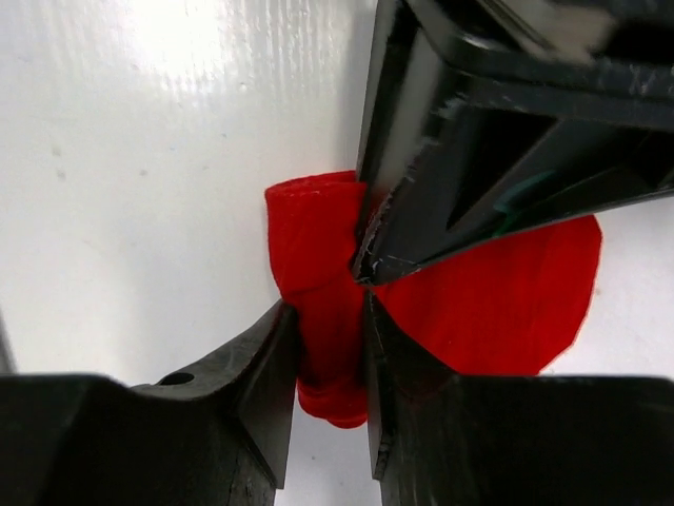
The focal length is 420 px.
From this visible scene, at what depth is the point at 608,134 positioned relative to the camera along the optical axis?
0.089 meters

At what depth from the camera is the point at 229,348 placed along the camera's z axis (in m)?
0.094

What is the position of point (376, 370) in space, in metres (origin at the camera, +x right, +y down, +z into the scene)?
(0.006, 0.024, 0.084)

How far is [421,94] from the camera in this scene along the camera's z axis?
2.81 inches

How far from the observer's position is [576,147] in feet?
0.298

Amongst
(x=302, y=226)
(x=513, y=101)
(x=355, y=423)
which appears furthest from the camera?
(x=355, y=423)

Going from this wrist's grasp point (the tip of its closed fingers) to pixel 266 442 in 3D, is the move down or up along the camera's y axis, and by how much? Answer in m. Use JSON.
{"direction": "down", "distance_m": 0.022}

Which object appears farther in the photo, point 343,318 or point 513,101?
point 343,318

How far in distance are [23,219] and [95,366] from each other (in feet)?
0.199

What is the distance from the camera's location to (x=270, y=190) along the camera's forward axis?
12.9 centimetres

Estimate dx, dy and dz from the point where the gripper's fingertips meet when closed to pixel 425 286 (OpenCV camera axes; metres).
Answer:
(0.035, -0.005, 0.004)

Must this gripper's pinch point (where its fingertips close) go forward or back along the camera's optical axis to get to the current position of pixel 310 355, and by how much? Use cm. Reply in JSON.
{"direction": "back", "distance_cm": 1.9}

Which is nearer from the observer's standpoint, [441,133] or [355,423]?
[441,133]

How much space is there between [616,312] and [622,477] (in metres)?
0.174

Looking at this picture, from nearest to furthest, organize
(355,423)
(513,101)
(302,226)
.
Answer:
(513,101) < (302,226) < (355,423)

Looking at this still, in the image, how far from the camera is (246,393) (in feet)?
0.231

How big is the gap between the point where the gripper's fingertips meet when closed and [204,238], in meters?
0.052

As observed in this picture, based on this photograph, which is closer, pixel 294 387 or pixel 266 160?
pixel 294 387

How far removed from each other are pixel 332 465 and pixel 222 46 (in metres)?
0.172

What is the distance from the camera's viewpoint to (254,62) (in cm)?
13.7

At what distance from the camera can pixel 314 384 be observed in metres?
0.133

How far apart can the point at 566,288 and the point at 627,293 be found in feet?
0.107

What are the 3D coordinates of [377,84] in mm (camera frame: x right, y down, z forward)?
(9, -47, 116)

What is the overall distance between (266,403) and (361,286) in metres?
0.054

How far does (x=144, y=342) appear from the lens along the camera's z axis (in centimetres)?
16.0

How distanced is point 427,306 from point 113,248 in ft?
0.384

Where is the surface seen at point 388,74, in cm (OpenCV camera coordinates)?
(1.2, -4.9, 11.4)
